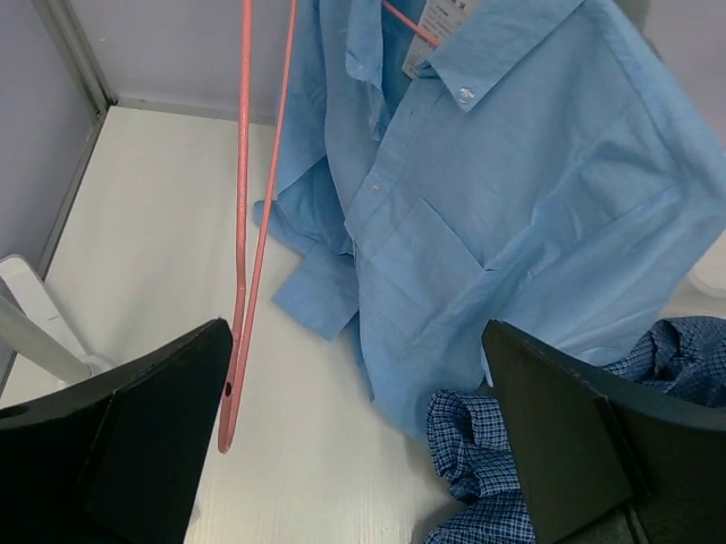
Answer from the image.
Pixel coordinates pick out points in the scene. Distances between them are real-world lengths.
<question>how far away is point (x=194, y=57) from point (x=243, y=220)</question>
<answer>A straight line from point (x=243, y=220) to point (x=194, y=57) would be 10 in long.</answer>
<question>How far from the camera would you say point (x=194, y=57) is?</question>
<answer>From the viewpoint of this photo, point (x=194, y=57) is 24 in away.</answer>
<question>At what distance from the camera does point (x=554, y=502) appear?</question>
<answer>From the viewpoint of this photo, point (x=554, y=502) is 4 in away.</answer>
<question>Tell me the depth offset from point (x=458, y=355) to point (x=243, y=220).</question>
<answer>Relative to point (x=458, y=355), point (x=243, y=220) is further back by 5 in.</answer>
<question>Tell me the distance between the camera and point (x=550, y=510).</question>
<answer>The camera sees point (x=550, y=510) at a depth of 4 in.</answer>
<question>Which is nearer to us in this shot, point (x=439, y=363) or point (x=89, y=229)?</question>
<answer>Between point (x=439, y=363) and point (x=89, y=229), the one closer to the camera is point (x=439, y=363).</answer>
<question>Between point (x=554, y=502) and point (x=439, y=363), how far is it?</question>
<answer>The estimated distance from point (x=554, y=502) to point (x=439, y=363) is 15 in.</answer>
